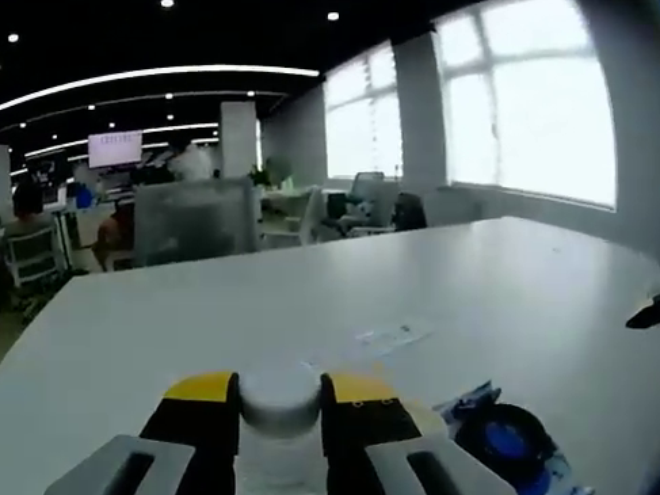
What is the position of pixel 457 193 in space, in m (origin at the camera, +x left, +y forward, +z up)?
(-1.145, 2.347, 0.462)

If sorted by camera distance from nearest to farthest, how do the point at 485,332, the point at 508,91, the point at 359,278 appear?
the point at 485,332
the point at 359,278
the point at 508,91

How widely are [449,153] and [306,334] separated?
262.0cm

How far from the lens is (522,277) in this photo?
55.5 cm

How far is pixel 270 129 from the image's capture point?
5.470 metres

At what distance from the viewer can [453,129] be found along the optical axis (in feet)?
8.092

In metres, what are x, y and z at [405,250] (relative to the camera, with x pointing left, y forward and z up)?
(-0.212, 0.782, -0.009)

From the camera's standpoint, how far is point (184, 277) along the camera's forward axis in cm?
64.4

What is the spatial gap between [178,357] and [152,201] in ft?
2.461

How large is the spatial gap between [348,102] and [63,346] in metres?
4.246

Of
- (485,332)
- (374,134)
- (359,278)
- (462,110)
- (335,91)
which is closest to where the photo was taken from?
(485,332)

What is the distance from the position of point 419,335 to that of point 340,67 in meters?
4.477

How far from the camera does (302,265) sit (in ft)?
2.337

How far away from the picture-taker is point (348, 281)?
60.5 centimetres

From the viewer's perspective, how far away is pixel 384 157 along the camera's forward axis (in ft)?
11.135

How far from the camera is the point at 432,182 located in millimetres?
2741

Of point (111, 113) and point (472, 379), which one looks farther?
point (111, 113)

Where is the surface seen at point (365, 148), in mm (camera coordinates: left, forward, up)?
(-493, 3670, 1311)

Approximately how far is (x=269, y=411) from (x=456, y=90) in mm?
2993

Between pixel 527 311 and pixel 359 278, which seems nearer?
pixel 527 311

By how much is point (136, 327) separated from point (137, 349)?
7.7cm

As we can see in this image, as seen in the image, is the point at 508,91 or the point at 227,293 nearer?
the point at 227,293

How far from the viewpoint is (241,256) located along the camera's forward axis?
0.779 m
